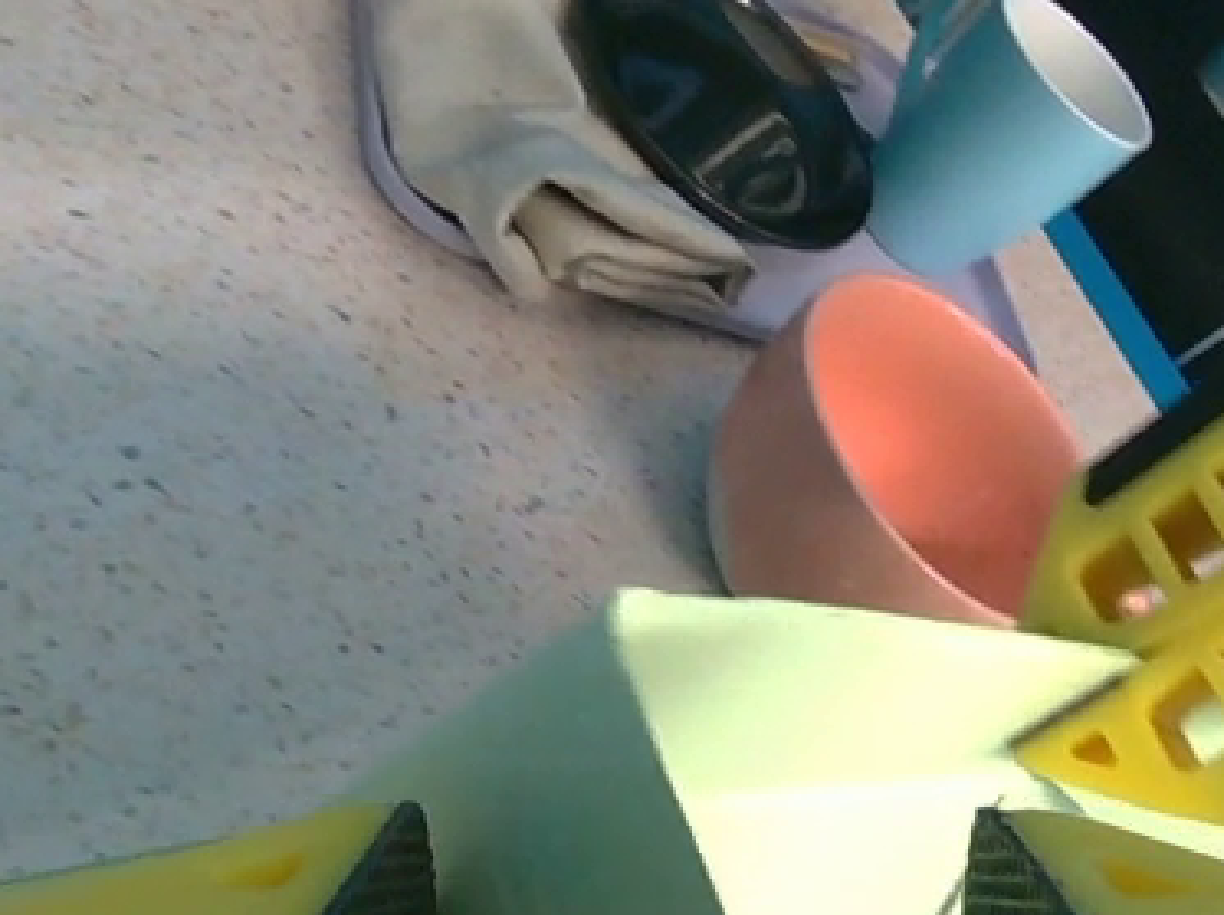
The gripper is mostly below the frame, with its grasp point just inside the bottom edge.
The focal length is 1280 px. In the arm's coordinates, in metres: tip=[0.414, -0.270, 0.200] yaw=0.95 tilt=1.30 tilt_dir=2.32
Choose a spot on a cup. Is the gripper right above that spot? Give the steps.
Cup: pixel (1022, 113)
Spot straight below the gripper: below the image
Gap right in the image ≈ 0.205 m
Gap up in the image ≈ 0.375 m
Image right, in the arm's axes = (cos(yaw), sin(yaw)) = (cos(0.95), sin(0.95)) = (0.582, 0.813)
Image up, in the arm's axes = (-sin(yaw), cos(yaw)) = (-0.813, 0.582)
Move = gap right * image right + gap up * image up = 0.205 * (0.582, 0.813) + 0.375 * (-0.813, 0.582) = (-0.186, 0.385) m
Target = tip + move = (0.414, -0.270) + (-0.186, 0.385) = (0.228, 0.115) m
Length of the move = sqrt((-0.186)^2 + 0.385^2) = 0.428 m
Lined up (within 0.02 m)? 0.428 >= 0.02, so no
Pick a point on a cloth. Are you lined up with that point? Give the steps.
Cloth: pixel (503, 142)
Spot straight below the gripper: below the image
Gap right in the image ≈ 0.025 m
Gap up in the image ≈ 0.265 m
Image right, in the arm's axes = (cos(yaw), sin(yaw)) = (cos(0.95), sin(0.95)) = (0.582, 0.813)
Image up, in the arm's axes = (-sin(yaw), cos(yaw)) = (-0.813, 0.582)
Move = gap right * image right + gap up * image up = 0.025 * (0.582, 0.813) + 0.265 * (-0.813, 0.582) = (-0.201, 0.175) m
Target = tip + move = (0.414, -0.270) + (-0.201, 0.175) = (0.213, -0.095) m
Length of the move = sqrt((-0.201)^2 + 0.175^2) = 0.267 m
Lined up (within 0.02 m)? 0.267 >= 0.02, so no
